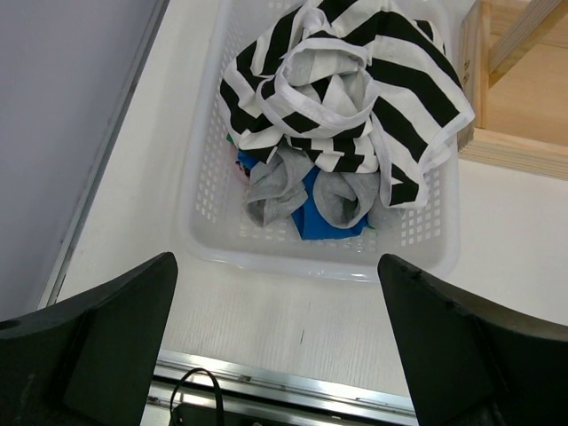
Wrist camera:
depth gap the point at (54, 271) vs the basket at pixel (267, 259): 0.108 m
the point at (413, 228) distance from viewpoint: 0.371 m
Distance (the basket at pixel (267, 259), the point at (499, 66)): 0.375 m
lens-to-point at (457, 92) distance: 0.302 m
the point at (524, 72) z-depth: 0.501 m
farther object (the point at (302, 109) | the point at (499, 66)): The point at (499, 66)
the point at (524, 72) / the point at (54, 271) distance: 0.695 m
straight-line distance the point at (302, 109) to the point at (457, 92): 0.155 m
